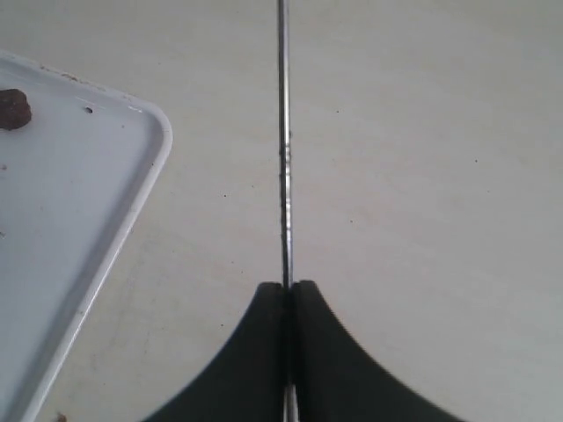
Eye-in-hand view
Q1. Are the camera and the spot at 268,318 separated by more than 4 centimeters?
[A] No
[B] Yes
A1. [B]

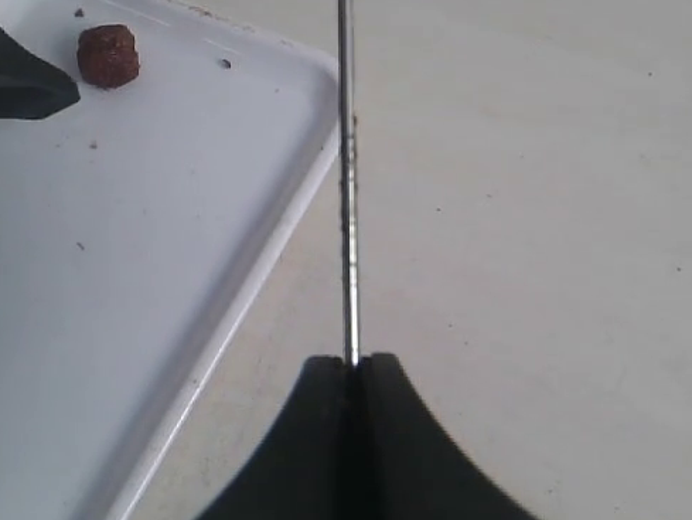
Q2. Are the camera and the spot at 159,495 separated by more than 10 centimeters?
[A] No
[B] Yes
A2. [B]

